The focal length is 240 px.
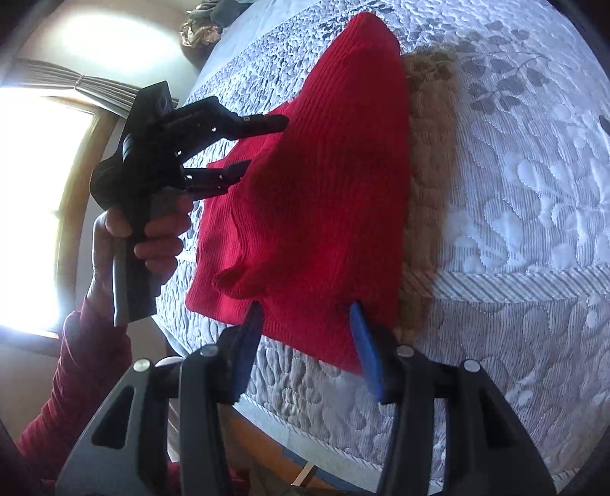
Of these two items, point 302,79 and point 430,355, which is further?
point 302,79

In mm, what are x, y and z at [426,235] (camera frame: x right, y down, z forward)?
(81, -10, 142)

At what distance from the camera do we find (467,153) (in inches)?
5.01

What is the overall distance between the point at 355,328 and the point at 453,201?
105mm

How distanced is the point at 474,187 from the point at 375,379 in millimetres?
134

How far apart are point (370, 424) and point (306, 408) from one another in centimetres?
6.6

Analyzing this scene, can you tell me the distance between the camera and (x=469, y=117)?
0.414 ft

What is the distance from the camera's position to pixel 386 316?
140mm

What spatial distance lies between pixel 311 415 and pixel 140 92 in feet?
1.05

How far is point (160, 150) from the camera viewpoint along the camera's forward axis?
125 millimetres

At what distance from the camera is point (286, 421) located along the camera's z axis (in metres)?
0.20

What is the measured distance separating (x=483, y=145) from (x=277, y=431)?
329 millimetres

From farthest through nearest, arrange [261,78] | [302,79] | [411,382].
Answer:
1. [261,78]
2. [302,79]
3. [411,382]

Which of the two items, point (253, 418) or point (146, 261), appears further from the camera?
point (253, 418)

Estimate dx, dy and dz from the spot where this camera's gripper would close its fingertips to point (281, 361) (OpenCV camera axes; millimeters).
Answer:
(-24, 70, 79)

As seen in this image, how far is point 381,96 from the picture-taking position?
0.14 meters

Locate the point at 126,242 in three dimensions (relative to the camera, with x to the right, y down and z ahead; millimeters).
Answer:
(-131, -6, 134)

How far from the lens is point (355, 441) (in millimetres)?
145

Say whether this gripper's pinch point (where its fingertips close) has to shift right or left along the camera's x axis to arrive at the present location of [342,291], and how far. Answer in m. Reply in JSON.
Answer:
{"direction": "right", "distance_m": 0.023}

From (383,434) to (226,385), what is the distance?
0.473 ft

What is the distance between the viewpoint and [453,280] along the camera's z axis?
126 mm

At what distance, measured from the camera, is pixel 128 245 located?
13.4 centimetres

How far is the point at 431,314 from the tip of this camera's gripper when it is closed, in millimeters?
80

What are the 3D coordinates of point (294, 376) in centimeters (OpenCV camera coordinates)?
(-1.1, 11.7, 19.7)

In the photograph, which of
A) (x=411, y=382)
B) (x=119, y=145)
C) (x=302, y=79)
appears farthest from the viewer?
(x=302, y=79)

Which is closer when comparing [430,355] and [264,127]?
[430,355]

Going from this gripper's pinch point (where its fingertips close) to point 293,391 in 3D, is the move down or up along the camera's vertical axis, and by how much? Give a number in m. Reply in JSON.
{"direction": "down", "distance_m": 0.099}
